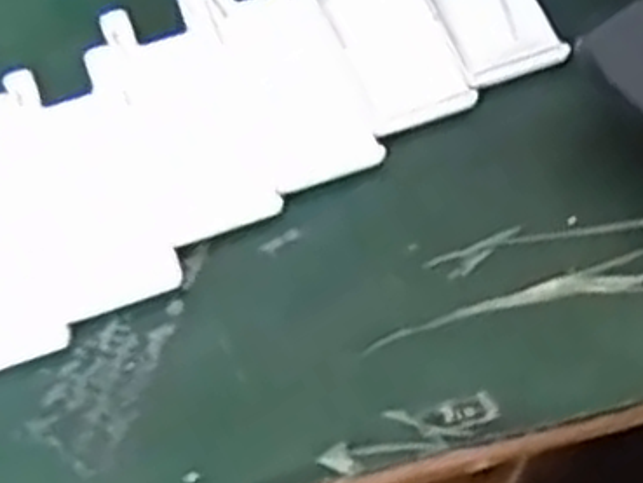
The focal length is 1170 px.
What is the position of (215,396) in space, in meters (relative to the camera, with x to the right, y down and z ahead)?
(-0.033, 0.049, 0.377)

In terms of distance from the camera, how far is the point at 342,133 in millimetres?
417

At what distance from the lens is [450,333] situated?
377 millimetres

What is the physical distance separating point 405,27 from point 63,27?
128mm

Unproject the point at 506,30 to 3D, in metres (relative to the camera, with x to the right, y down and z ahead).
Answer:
(0.069, -0.079, 0.434)

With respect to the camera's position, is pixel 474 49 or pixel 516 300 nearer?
pixel 516 300

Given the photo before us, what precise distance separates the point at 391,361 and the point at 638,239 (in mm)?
94

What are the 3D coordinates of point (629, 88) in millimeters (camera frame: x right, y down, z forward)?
(98, -49, 366)

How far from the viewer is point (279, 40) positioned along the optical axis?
1.440ft

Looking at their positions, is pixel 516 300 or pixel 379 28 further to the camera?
pixel 379 28

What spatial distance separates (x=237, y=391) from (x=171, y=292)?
0.043 metres

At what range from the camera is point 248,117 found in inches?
16.69

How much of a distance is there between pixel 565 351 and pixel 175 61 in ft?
0.588

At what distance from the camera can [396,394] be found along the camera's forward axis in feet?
1.216

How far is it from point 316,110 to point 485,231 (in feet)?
0.252

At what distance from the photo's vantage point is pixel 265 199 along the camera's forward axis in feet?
1.330

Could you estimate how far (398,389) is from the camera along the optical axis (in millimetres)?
371

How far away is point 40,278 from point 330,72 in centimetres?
12.5

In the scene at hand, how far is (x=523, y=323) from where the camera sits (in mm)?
376

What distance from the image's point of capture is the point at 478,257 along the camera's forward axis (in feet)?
1.286
